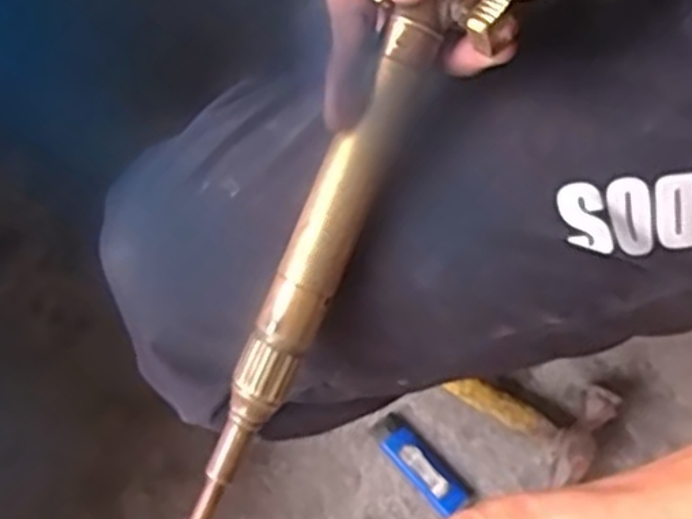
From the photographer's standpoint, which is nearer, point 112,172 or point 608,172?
point 608,172

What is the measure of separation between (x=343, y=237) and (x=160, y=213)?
10.2cm

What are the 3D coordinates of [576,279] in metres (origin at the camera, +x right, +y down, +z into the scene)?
(0.101, 0.008, 0.396)

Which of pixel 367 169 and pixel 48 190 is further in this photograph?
pixel 48 190

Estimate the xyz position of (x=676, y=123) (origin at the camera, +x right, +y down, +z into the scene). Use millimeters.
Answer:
(144, -61, 392)

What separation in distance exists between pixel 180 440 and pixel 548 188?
0.38 metres

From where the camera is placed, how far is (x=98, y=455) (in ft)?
2.11

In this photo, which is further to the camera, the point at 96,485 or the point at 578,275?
the point at 96,485

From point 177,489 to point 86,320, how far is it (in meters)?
0.14

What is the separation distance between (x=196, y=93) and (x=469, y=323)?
42.1 centimetres

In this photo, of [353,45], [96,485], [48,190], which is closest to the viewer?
[353,45]

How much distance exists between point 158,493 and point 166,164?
0.950 feet

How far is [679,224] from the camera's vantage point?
0.40 metres

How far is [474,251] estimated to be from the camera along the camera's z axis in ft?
1.29

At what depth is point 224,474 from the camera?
1.279 feet

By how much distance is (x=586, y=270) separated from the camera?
1.286ft

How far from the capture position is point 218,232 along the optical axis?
0.41 metres

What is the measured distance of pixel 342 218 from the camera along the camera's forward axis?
378 millimetres

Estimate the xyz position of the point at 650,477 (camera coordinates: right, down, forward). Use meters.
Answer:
(0.131, 0.093, 0.403)

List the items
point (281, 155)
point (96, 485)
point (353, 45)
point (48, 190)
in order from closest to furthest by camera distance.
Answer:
point (353, 45) → point (281, 155) → point (96, 485) → point (48, 190)

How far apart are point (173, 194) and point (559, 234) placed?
0.18 metres

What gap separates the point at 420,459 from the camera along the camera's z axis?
0.63 metres

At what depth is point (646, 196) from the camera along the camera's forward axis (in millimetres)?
391
